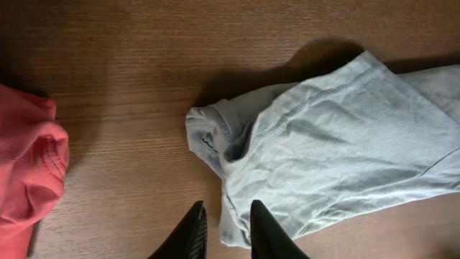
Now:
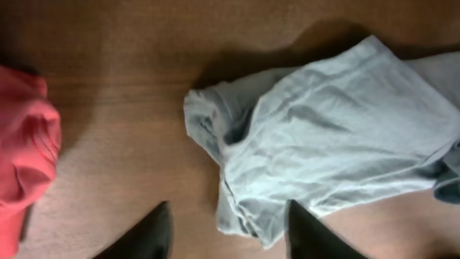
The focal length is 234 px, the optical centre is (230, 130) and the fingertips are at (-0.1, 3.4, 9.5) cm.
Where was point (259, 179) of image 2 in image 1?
[261, 191]
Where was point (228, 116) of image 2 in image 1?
[228, 132]
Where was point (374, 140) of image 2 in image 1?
[373, 151]
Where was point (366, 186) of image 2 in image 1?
[368, 196]
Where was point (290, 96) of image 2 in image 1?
[288, 112]
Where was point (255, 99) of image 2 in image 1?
[254, 115]
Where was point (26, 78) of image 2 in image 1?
[36, 101]
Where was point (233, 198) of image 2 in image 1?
[236, 211]
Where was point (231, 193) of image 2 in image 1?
[233, 207]
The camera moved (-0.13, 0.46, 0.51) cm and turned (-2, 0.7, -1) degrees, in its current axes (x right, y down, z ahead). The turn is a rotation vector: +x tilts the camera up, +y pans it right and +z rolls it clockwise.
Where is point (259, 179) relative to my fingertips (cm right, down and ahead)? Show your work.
In image 1: (261, 191)
Lens distortion: small
Without the rotation = (261, 191) rotated by (2, -0.7, 1) degrees = (257, 183)
Disparity in y = 183 - 179 = 4 px, too small to triangulate
Depth by eye ≈ 18.4 cm
Right of the camera = (x - centre x) × depth / focal length = (259 - 230) × 18.4 / 234 = 2.3 cm
Down from the camera = (y - centre y) × depth / focal length = (179 - 130) × 18.4 / 234 = 3.9 cm
Offset = (right, down, depth) - fingertips = (2.3, 3.9, 18.4) - (-0.1, 3.4, 9.5) = (2.4, 0.5, 8.9) cm
Would closing now pinch that exact spot? no
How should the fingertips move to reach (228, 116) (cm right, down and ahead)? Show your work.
In image 1: (228, 132)
Lens distortion: small
Without the rotation = (228, 132) rotated by (2, -0.7, 1) degrees = (225, 124)
Disparity in y = 124 - 116 = 8 px, too small to triangulate
Depth by eye ≈ 15.4 cm
Right of the camera = (x - centre x) × depth / focal length = (228 - 230) × 15.4 / 234 = -0.1 cm
Down from the camera = (y - centre y) × depth / focal length = (116 - 130) × 15.4 / 234 = -0.9 cm
Offset = (right, down, depth) - fingertips = (-0.1, -0.9, 15.4) - (-0.1, 3.4, 9.5) = (0.0, -4.3, 5.9) cm
Would closing now pinch that exact spot? no
